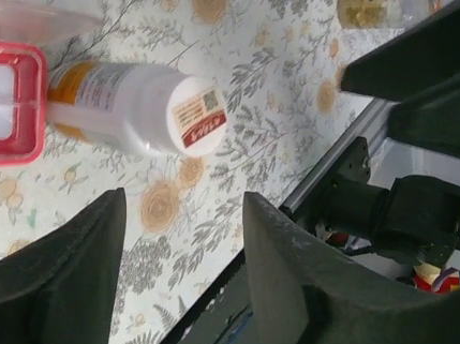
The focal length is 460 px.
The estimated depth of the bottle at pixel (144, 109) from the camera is 21.8 cm.
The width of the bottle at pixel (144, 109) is 4.5 cm.
